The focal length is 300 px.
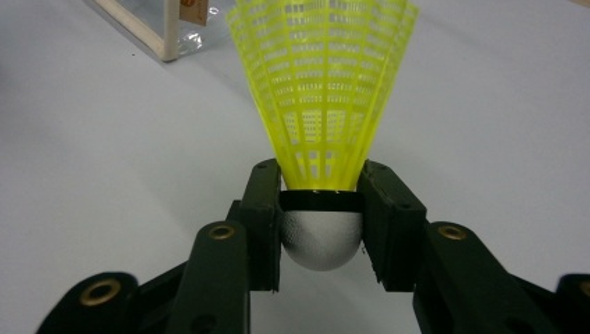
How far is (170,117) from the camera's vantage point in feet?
0.601

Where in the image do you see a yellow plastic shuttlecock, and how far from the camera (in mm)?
[320,89], 69 mm

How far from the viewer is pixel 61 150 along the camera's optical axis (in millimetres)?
166

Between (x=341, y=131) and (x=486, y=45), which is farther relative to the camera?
(x=486, y=45)

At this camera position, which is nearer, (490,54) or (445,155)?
(445,155)

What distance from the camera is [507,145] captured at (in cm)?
18.4

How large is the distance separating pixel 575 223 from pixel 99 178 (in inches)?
9.86

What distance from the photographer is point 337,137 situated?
0.072 m

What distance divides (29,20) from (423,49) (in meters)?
0.300

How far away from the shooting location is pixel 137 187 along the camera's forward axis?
0.157 m

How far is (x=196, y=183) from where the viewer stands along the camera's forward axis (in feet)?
0.524

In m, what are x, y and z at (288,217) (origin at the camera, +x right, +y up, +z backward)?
(-0.002, -0.014, -0.082)

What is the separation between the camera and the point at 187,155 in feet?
0.554

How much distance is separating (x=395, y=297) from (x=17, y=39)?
296 millimetres

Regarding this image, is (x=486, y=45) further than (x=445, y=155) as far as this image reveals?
Yes

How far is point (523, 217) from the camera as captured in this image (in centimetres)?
15.8

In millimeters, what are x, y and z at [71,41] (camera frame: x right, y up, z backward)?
(-162, 91, -217)
